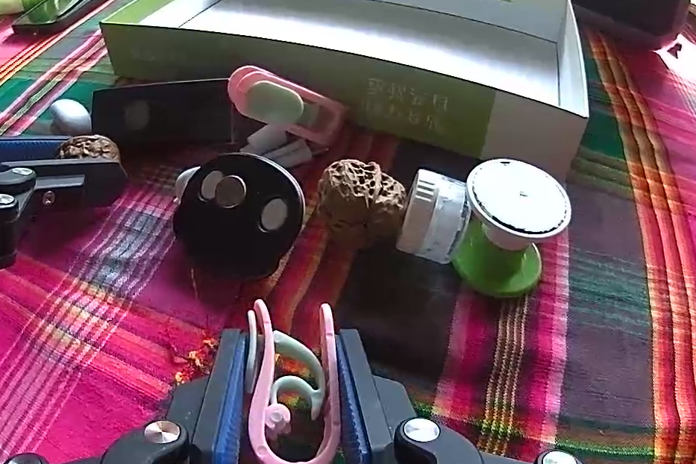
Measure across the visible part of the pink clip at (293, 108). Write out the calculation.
Physical size ≈ 4.7 cm
Edge pixels: (228, 81), (339, 128)
Size in pixels = √((339 - 228)² + (128 - 81)²) = 121 px
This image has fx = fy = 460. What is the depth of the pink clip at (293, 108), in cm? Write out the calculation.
Depth = focal length × physical size / size in pixels = 460 × 4.7 / 121 = 17.9 cm
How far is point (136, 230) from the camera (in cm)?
16.9
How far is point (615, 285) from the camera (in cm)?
13.4
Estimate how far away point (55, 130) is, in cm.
19.4
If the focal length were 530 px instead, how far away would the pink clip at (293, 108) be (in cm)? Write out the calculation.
Depth = focal length × physical size / size in pixels = 530 × 4.7 / 121 = 20.6 cm
